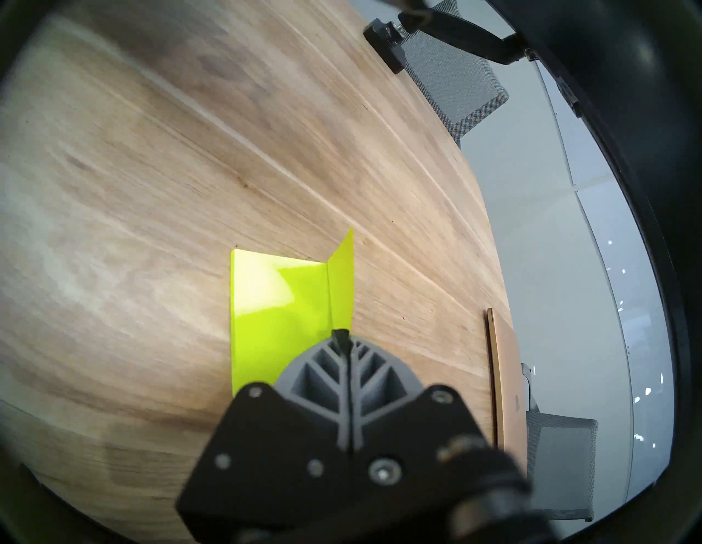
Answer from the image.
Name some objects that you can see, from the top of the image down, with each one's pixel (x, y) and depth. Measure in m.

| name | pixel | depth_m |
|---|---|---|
| gray mesh chair | [461, 87] | 0.923 |
| gold laptop | [510, 404] | 0.393 |
| gray mesh chair | [561, 449] | 0.801 |

